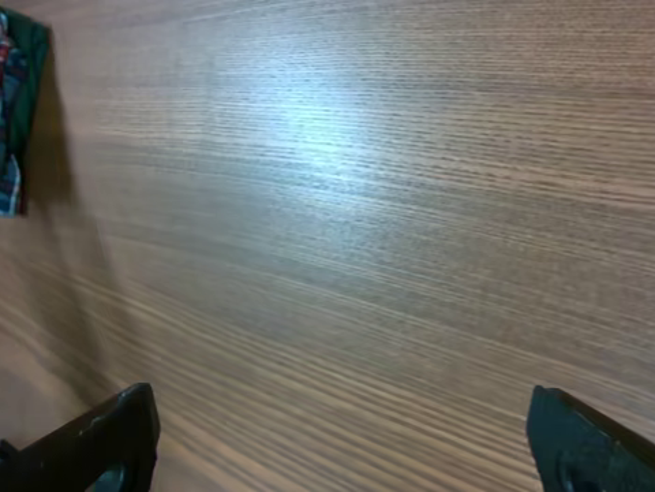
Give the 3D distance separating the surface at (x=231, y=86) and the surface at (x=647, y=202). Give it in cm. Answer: 28.0
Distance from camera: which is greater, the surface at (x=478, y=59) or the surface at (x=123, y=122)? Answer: surface at (x=123, y=122)
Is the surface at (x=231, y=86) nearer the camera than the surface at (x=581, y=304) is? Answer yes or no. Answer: no
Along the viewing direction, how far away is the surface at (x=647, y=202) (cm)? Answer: 20.2
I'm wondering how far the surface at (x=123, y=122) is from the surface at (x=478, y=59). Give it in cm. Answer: 31.0
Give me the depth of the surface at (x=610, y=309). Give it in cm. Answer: 21.1
